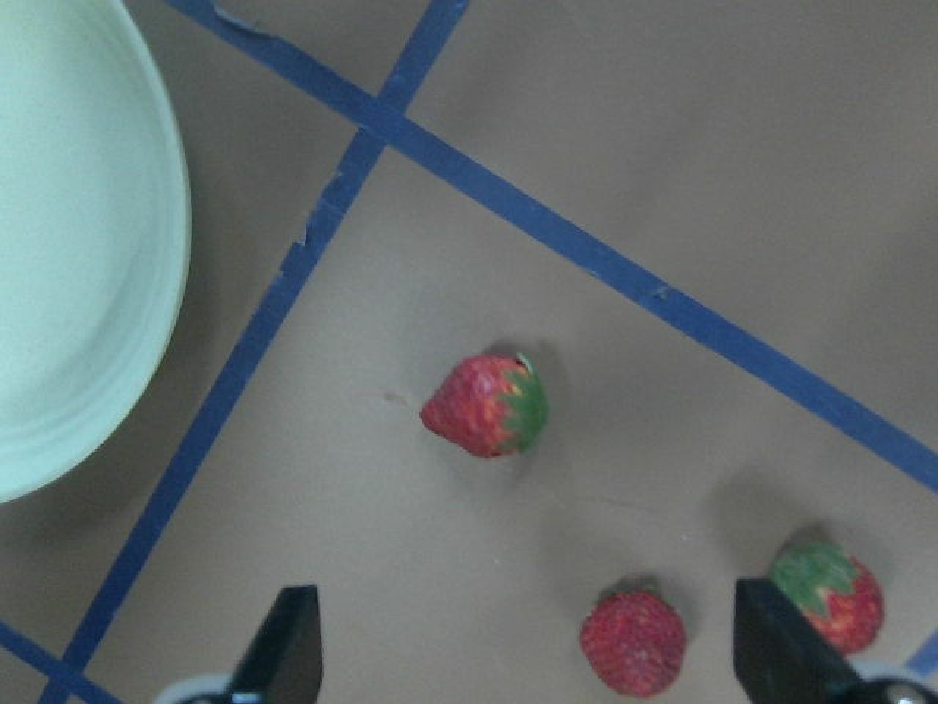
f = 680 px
TCP correction for the plate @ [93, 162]:
13.0 cm to the left, 11.1 cm up
the strawberry @ [487, 409] vertical alignment error from the gripper axis, hand camera:
3.9 cm up
camera depth of the plate:
21.0 cm
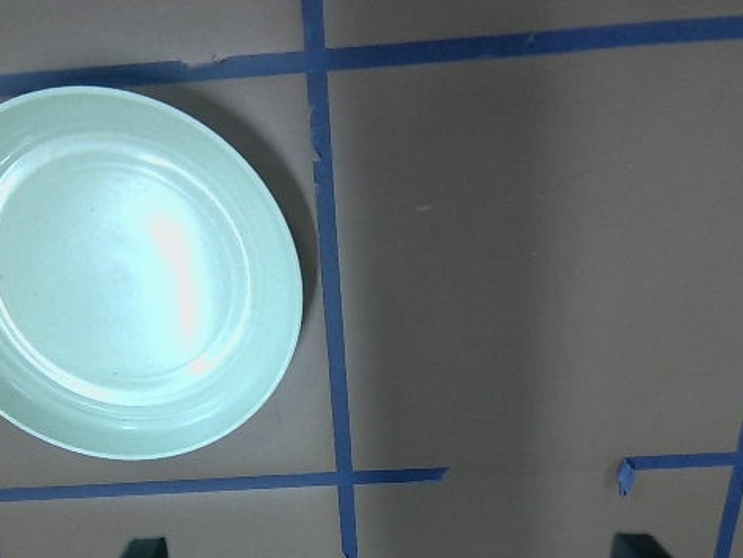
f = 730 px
TCP correction for the plate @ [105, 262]:
13.6 cm to the left, 5.0 cm up
camera depth of the plate:
38.2 cm
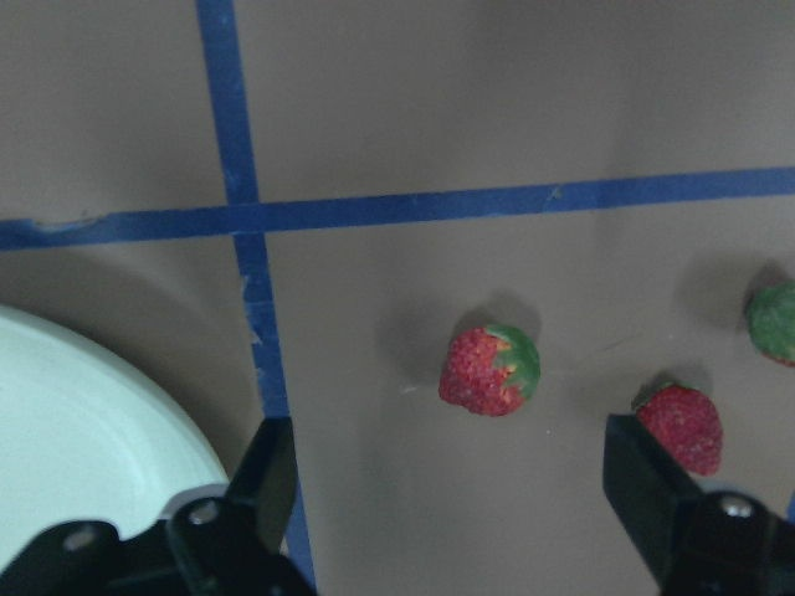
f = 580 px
TCP correction for the plate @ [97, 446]:
12.2 cm to the left, 2.4 cm down
camera depth of the strawberry @ [492, 366]:
18.9 cm
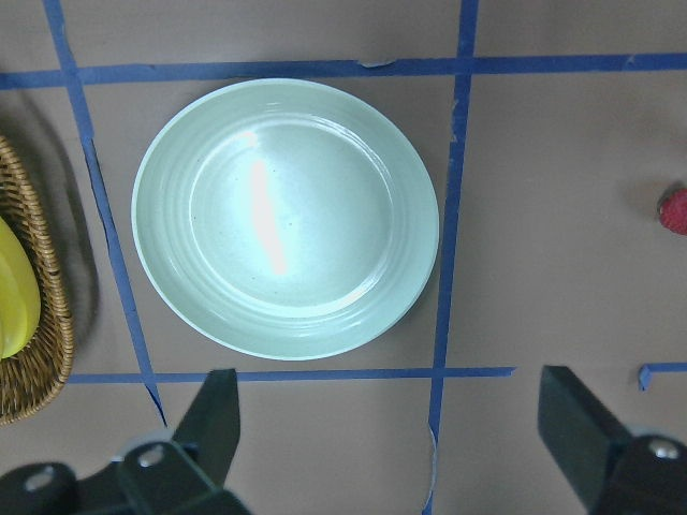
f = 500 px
TCP correction for the plate @ [284, 214]:
6.0 cm to the left, 3.0 cm up
camera depth of the plate @ [284, 214]:
33.6 cm
